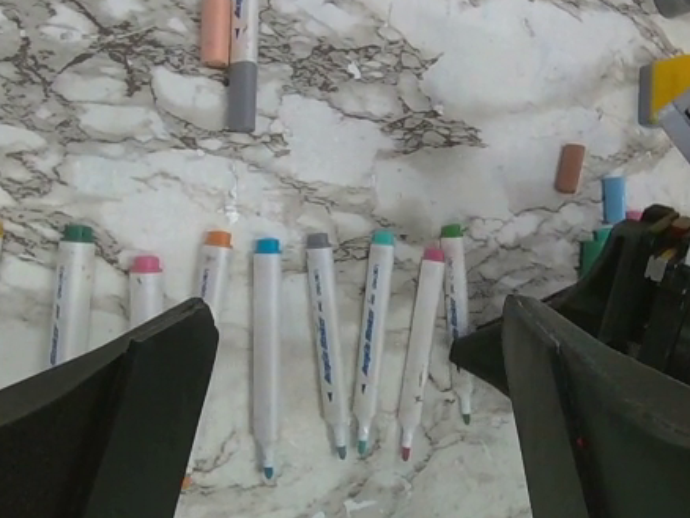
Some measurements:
[request] For this photo, is the point at [57, 389] or the point at [347, 432] closer to the camera? Reply in plain English.
[reply] Measured from the camera, the closer of the point at [57, 389] and the point at [347, 432] is the point at [57, 389].
[request] What is the Euclidean distance between the point at [84, 503] and the point at [243, 325]? Reply in plain English.
[reply] The segment joining the point at [84, 503] and the point at [243, 325] has a length of 8.0 in.
[request] Is the point at [519, 79] in front of the point at [84, 503], as seen from the camera? Answer yes or no.
[reply] no
[request] How far into the scene is the point at [578, 238], counting from the camera? Reply in plain English.
[reply] The scene depth at the point at [578, 238] is 15.4 in.
[request] What's the range from the camera to the point at [359, 344]? Reply in plain English.
[reply] The camera's distance to the point at [359, 344] comes out to 12.5 in.
[request] Camera distance of the point at [243, 325]? Reply in plain English.
[reply] In camera coordinates, the point at [243, 325] has a depth of 11.5 in.
